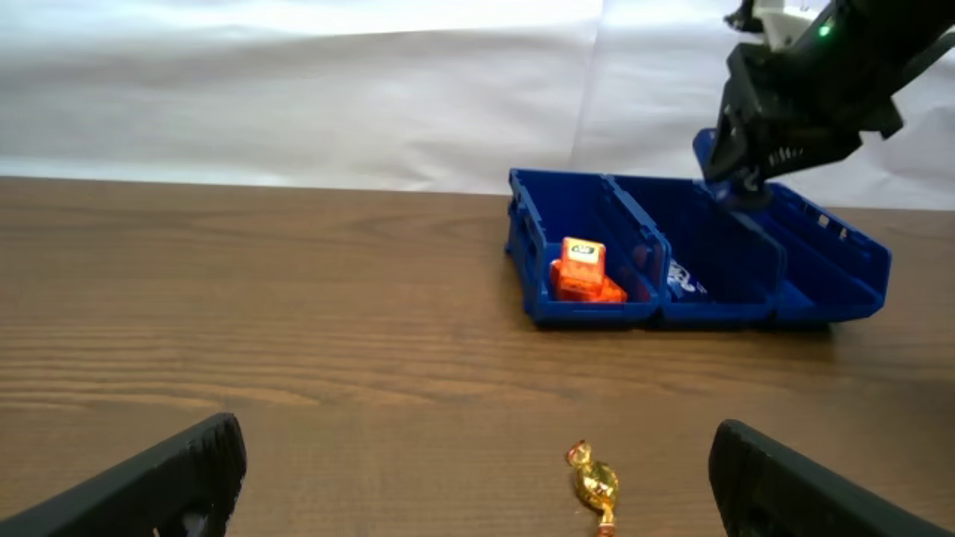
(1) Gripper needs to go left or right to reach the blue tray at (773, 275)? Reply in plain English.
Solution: The blue tray at (773, 275) is positioned to the gripper's right.
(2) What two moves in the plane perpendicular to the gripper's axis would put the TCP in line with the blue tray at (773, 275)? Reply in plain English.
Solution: In the gripper frame, pointing the fingers straight at the blue tray at (773, 275) calls for a shift of 0.229 m to the right and 0.103 m down.
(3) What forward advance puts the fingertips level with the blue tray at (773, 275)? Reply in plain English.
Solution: Along where the gripper points, the separation between its tips and the blue tray at (773, 275) is 0.289 m.
